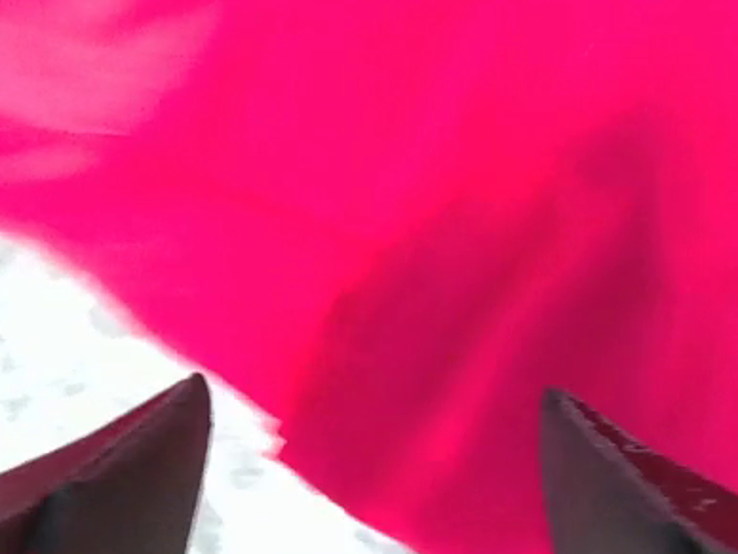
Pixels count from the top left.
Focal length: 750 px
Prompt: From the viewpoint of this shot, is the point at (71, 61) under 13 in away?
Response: yes

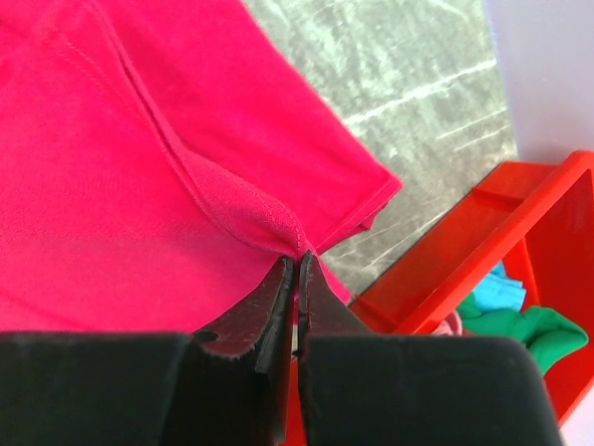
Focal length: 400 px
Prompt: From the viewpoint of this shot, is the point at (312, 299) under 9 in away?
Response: yes

